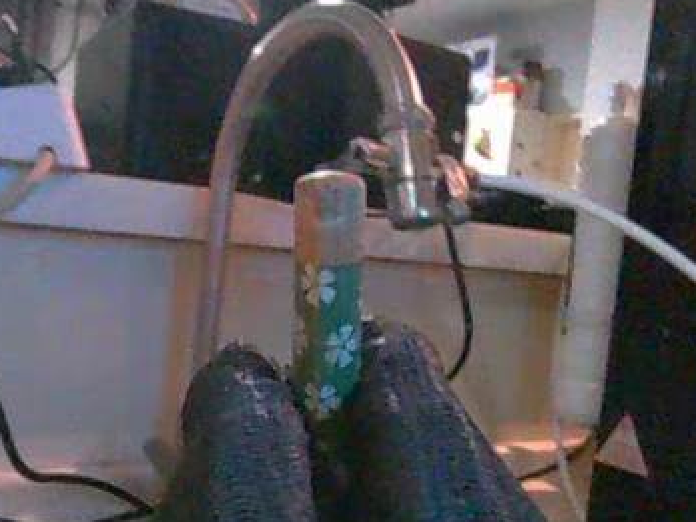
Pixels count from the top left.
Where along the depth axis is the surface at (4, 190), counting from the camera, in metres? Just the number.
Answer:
0.462
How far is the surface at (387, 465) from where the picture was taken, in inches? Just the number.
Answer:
2.8
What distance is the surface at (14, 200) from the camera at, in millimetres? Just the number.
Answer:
431
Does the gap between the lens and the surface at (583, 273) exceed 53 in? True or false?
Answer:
false
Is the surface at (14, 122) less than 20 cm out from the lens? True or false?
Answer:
false
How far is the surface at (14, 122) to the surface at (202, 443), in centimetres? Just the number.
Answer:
42.2
